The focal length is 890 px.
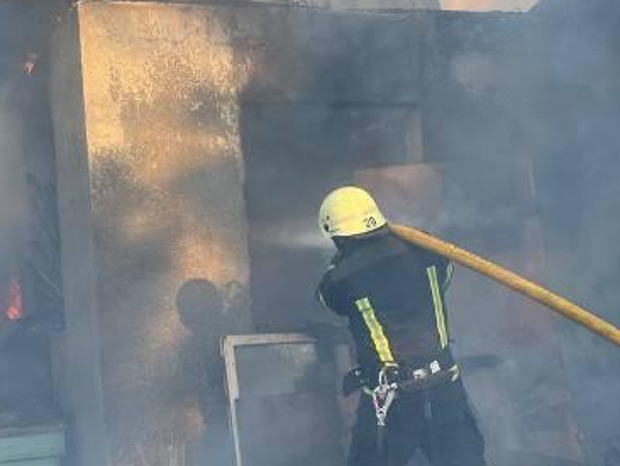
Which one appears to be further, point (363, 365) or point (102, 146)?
point (102, 146)

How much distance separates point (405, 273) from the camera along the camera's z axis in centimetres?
491

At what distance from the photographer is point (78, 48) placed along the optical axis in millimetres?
5966

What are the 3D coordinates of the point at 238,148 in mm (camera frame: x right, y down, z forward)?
(-500, -581, 6222)

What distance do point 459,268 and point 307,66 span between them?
189cm

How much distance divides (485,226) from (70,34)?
3349mm

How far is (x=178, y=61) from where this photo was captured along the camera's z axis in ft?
20.1

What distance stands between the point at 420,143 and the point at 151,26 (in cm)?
220

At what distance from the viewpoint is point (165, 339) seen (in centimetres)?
598

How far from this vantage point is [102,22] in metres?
5.99

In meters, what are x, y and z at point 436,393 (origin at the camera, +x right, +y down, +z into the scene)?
(0.70, 0.89, 4.86)

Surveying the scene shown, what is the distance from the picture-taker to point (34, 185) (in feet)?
26.9

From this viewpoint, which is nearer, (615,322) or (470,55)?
(470,55)

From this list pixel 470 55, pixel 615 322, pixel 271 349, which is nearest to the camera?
pixel 271 349

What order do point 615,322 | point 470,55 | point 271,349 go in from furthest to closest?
point 615,322, point 470,55, point 271,349

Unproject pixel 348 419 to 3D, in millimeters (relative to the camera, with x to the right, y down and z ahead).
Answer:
(261, 1276, 5994)

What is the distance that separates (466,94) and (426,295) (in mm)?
2528

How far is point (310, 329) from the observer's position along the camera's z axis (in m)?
6.02

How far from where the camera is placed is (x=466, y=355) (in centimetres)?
666

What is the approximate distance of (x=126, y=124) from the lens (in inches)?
236

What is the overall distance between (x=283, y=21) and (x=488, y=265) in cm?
249

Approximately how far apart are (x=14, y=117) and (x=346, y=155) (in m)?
4.70
